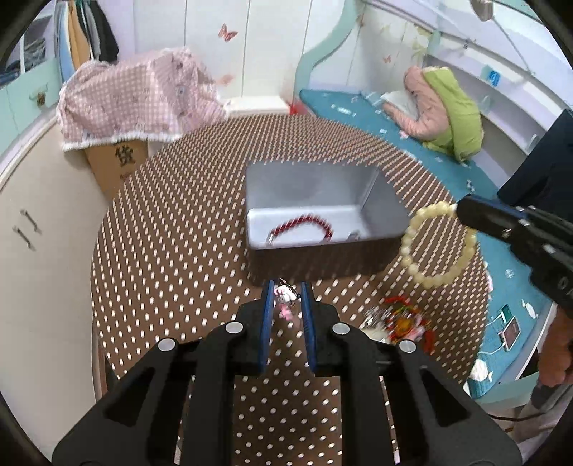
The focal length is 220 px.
which is nearer, pixel (244, 43) or pixel (233, 85)
(1) pixel (233, 85) (2) pixel (244, 43)
2
the depth at pixel (107, 163)?
(1) 731 mm (2) 1452 mm
1
How far would I have to move to get from pixel (141, 198) to pixel (244, 43) in a straight line?
(1) 2902 mm (2) 1390 mm
2
Depth of pixel (306, 81) from the viewer?
(1) 2742 mm (2) 1895 mm (3) 1310 mm
3
pixel (189, 141) vs pixel (141, 198), which is further away
(1) pixel (189, 141) (2) pixel (141, 198)
1
